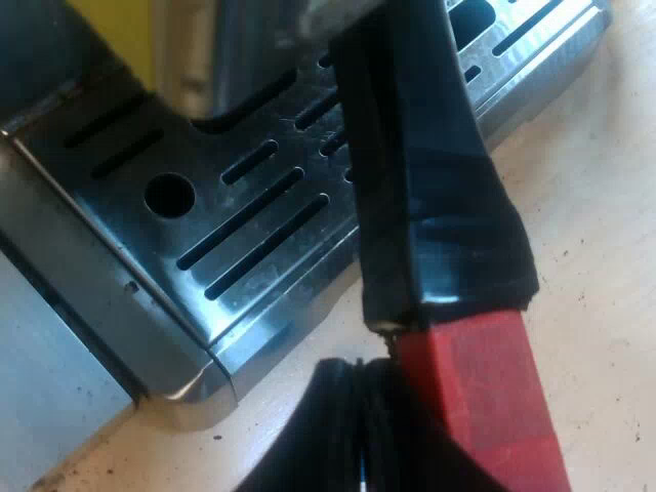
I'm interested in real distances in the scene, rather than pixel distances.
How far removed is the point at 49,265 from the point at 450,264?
179mm

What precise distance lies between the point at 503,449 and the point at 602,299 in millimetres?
284

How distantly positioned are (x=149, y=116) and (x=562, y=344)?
236 mm

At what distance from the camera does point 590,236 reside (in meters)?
0.361

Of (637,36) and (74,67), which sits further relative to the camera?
(637,36)

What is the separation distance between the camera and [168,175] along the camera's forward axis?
24.5 cm

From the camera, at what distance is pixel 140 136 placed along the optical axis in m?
0.246

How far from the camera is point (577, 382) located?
0.328 meters

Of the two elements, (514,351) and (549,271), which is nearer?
(514,351)

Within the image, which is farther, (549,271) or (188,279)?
(549,271)

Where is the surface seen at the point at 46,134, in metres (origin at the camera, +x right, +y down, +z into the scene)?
(-0.110, -0.048, 0.237)

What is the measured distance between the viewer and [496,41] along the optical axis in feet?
1.010

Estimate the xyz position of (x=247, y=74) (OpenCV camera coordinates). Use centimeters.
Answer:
(-0.9, -2.0, 6.6)

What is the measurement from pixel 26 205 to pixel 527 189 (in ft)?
0.858

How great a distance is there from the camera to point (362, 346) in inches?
11.93

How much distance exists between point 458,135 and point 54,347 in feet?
0.581

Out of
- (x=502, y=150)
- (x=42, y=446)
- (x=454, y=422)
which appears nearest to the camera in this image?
(x=454, y=422)

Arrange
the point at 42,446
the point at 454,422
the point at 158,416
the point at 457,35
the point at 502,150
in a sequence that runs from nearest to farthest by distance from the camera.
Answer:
the point at 454,422, the point at 42,446, the point at 158,416, the point at 457,35, the point at 502,150

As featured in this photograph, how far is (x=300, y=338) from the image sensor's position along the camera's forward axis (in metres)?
0.272

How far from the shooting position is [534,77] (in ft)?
1.037

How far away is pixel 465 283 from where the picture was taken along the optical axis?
0.315 ft

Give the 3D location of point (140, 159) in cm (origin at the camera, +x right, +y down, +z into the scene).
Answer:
(-7.6, -4.0, 24.4)
